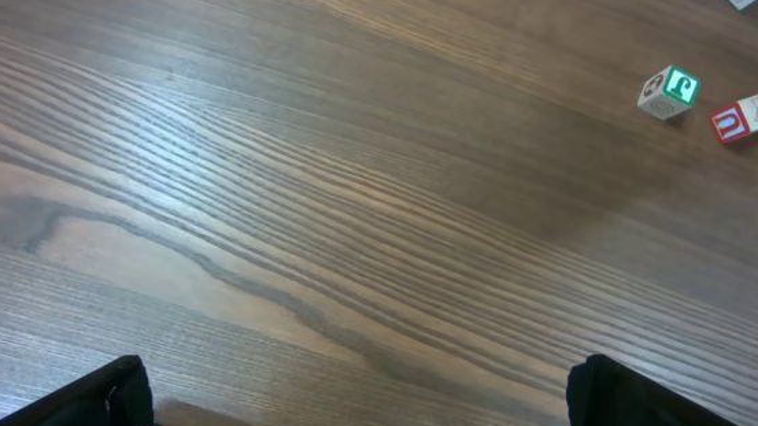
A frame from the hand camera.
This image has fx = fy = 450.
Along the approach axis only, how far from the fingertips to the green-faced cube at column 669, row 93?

31.4cm.

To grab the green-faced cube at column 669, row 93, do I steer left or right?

Right.

